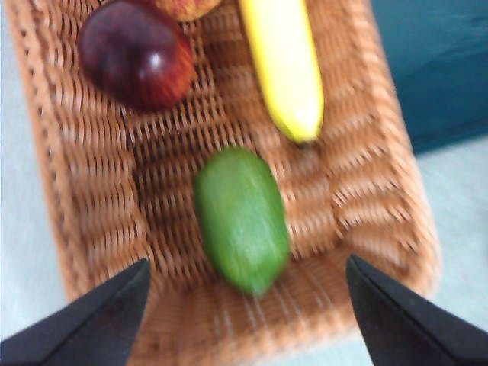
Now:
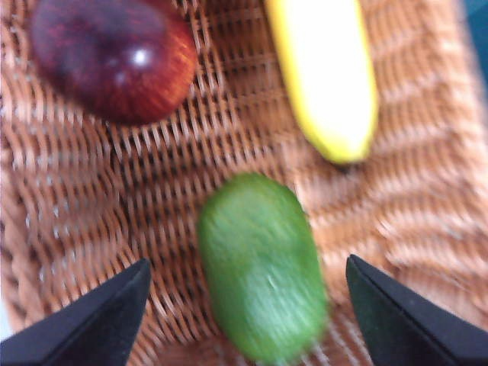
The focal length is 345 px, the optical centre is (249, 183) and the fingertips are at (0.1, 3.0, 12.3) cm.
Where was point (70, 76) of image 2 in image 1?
[108, 72]
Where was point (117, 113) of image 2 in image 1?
[139, 101]
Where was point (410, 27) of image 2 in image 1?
[345, 46]
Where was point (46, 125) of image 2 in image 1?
[82, 112]
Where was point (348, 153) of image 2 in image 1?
[305, 134]
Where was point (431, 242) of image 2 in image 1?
[367, 203]
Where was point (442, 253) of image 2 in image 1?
[374, 210]
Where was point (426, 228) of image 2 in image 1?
[363, 193]
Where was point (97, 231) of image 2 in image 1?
[116, 198]
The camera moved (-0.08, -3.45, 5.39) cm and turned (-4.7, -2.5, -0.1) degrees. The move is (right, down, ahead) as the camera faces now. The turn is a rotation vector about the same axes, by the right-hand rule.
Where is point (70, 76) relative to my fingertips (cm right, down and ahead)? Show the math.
Match in image 1: (108, 72)
Lens distortion: small
With the camera's turn undone = (108, 72) rotated by (4.7, 2.5, 0.1) degrees = (122, 42)
Shift in x = 122 − 70 = 52 px
Pixels from centre = 122 − 249 = -127 px
Depth = (focal length × move right − pixels from centre × move ahead) / shift = (345 × (-0.08) − (-127) × 5.39) / 52 = (-27.6 − (-684.53)) / 52 = 656.93 / 52 = 12.6 cm
Right of the camera = (x − centre x) × depth / focal length = (70 − 249) × 12.6 / 345 = -6.5 cm
Down from the camera = (y − centre y) × depth / focal length = (76 − 183) × 12.6 / 345 = -3.9 cm
Offset = (right, down, depth) − fingertips = (-6.5, -3.9, 12.6) − (0.1, 3.0, 12.3) = (-6.6, -6.9, 0.3) cm
Between the fingers? no
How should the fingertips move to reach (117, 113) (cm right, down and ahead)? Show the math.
Match in image 1: (139, 101)
Lens distortion: small
With the camera's turn undone = (139, 101) rotated by (4.7, 2.5, 0.1) degrees = (153, 72)
Shift in y = 72 − 113 = -41 px
Pixels from centre = 72 − 183 = -111 px
Depth = (focal length × move down − pixels from centre × move ahead) / shift = (345 × (-3.45) − (-111) × 5.39) / (-41) = (-1190.25 − (-598.29)) / (-41) = -591.96 / (-41) = 14.4 cm
Right of the camera = (x − centre x) × depth / focal length = (117 − 249) × 14.4 / 345 = -5.5 cm
Down from the camera = (y − centre y) × depth / focal length = (113 − 183) × 14.4 / 345 = -2.9 cm
Offset = (right, down, depth) − fingertips = (-5.5, -2.9, 14.4) − (0.1, 3.0, 12.3) = (-5.6, -5.9, 2.1) cm
Between the fingers? no
